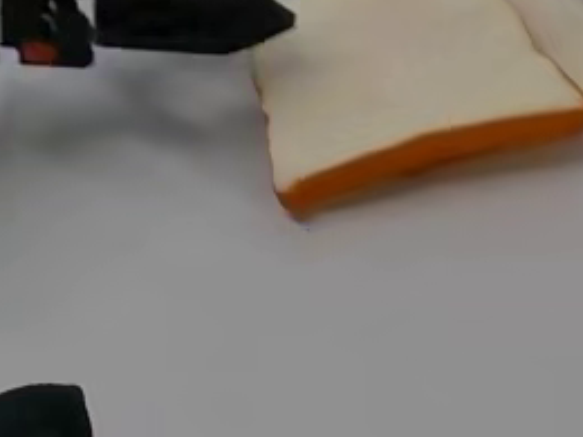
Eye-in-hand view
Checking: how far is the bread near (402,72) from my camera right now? It's 0.352m away.
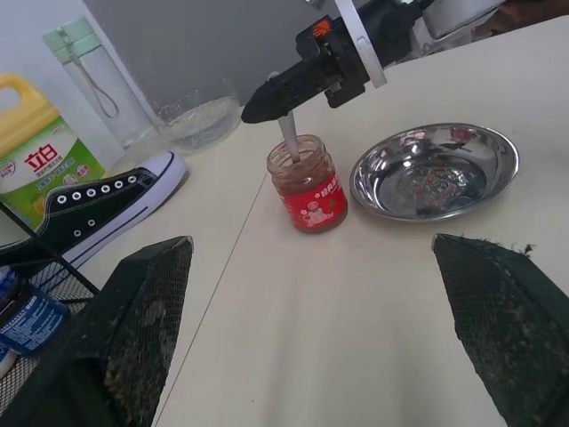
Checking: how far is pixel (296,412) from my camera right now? It's 0.216m away.
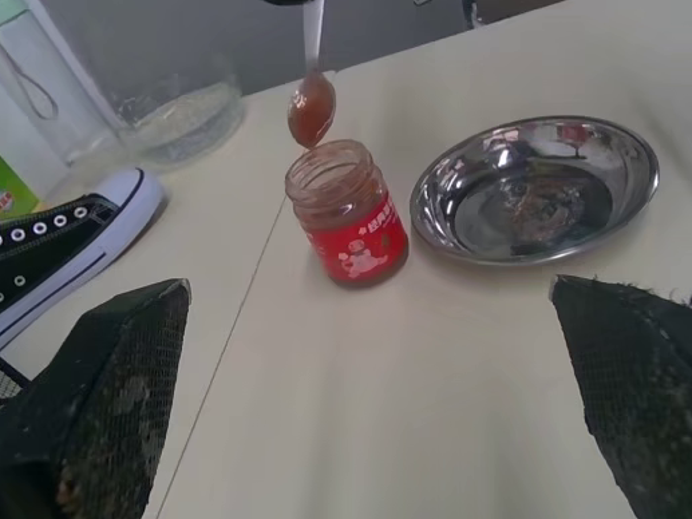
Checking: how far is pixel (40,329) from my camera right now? It's 0.442m away.
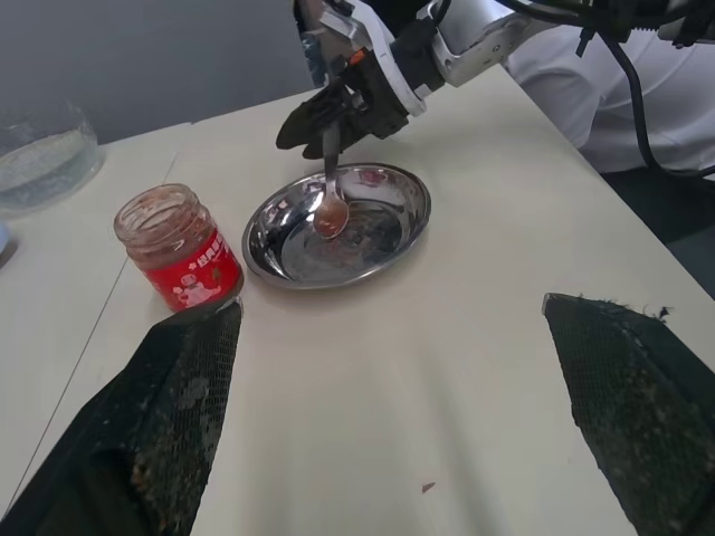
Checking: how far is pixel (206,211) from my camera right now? It's 0.287m away.
